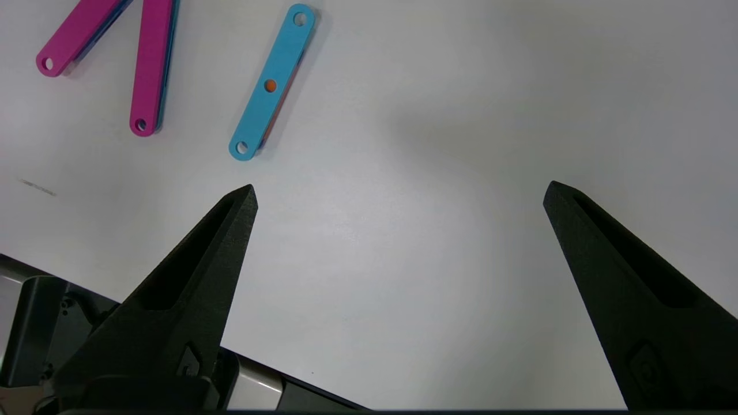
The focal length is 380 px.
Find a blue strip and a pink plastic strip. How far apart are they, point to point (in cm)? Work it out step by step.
Blue strip: pixel (293, 35), depth ≈ 26.3 cm
Pink plastic strip: pixel (65, 45), depth ≈ 28.4 cm
Offset in the image plane ≈ 17.8 cm
Depth offset = 28.4 - 26.3 = 2.1 cm
Straight-line distance = √(offset in the image plane² + depth offset²) = √(17.8² + 2.1²) = 17.9 cm
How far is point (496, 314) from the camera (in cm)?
29.5
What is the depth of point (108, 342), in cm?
7.0
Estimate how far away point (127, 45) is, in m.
0.291
